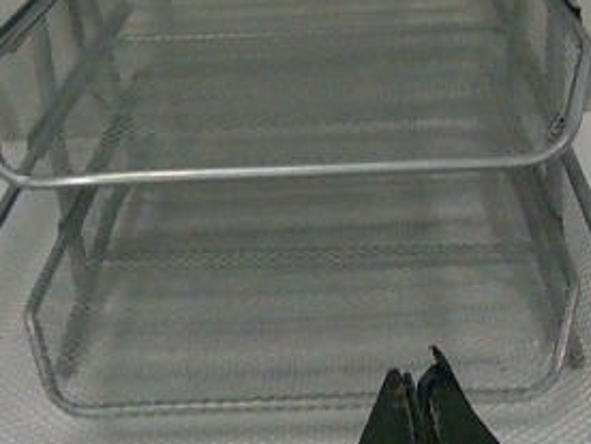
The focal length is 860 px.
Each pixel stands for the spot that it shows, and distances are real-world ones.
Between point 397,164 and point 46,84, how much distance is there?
199mm

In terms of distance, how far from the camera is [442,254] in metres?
0.551

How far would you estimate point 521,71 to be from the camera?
0.448 meters

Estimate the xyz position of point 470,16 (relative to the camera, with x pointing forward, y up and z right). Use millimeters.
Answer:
(643, 157, 133)

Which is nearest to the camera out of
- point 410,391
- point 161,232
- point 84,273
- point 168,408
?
point 410,391

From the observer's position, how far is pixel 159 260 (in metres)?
0.560

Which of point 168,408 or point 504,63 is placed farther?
point 504,63

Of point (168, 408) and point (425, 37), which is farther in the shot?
point (425, 37)

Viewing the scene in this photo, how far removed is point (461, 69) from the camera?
1.805ft

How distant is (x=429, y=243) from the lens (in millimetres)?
560

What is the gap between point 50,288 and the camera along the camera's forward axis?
0.431 metres

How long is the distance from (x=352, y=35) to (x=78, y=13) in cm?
21.8

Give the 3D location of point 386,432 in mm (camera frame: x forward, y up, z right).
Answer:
(85, -21, 9)

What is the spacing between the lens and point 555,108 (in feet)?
1.215

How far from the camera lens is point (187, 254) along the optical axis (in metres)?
0.565

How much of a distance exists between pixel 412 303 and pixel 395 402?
430 millimetres

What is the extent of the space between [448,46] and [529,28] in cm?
15.6

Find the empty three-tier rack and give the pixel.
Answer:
(285,168)
